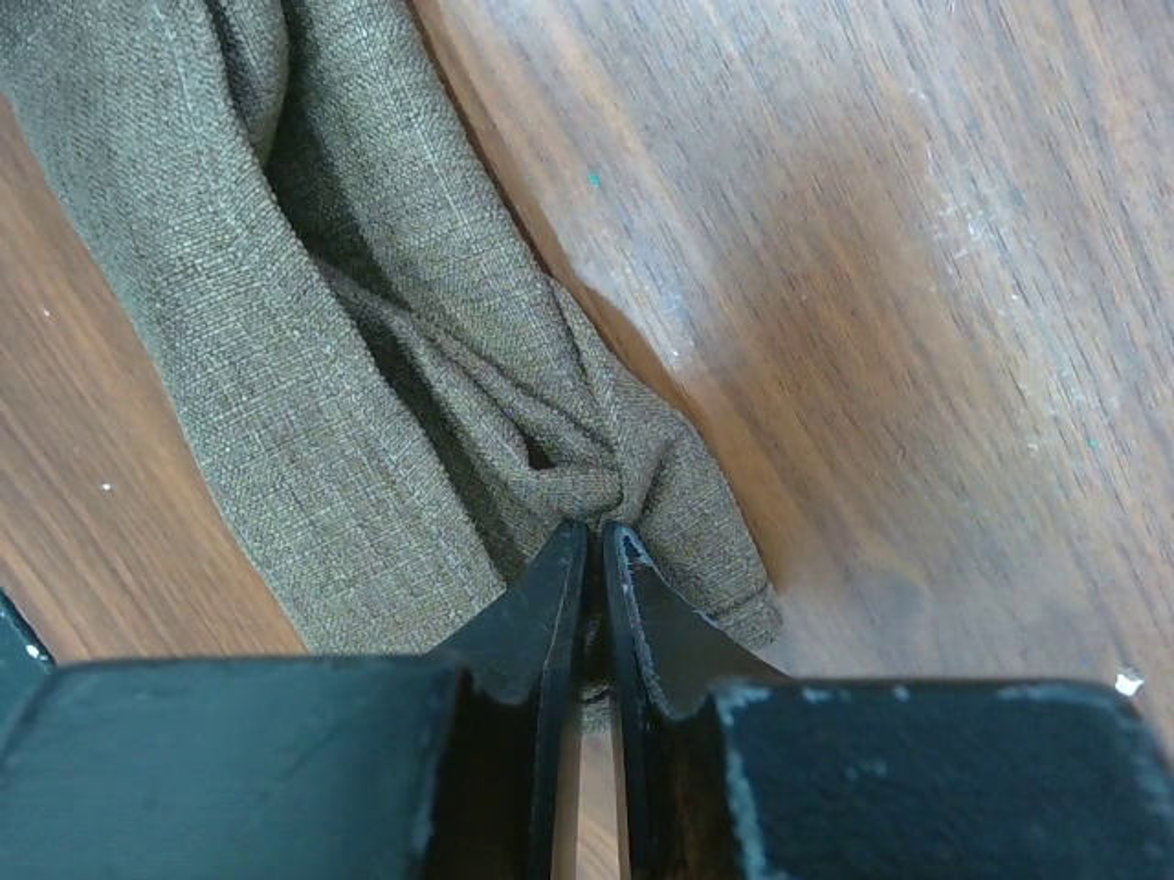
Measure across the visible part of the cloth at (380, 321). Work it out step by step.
True size ~ 7.7 cm
Opposite edges: (192, 447), (516, 232)
Size in the image = sqrt((516 - 192)**2 + (447 - 232)**2) = 389 px
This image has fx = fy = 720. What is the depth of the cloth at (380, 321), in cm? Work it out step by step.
Depth = focal length * true size / size in the image = 720 * 7.7 / 389 = 14.3 cm
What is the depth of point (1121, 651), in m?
0.14
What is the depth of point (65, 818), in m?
0.03
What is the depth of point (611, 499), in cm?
14.2
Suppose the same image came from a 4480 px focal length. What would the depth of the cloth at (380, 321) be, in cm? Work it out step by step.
Depth = focal length * true size / size in the image = 4480 * 7.7 / 389 = 88.7 cm
